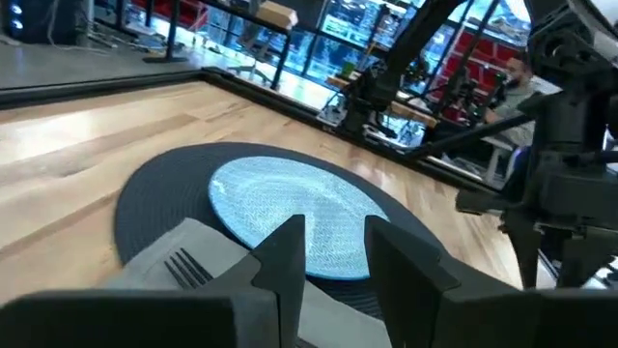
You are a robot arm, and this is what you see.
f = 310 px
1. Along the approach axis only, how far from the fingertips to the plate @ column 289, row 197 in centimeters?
24.2 cm
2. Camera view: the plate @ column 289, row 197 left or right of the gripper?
left
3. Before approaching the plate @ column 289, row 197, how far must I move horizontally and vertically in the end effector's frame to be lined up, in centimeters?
3.7 cm to the left, 9.4 cm down
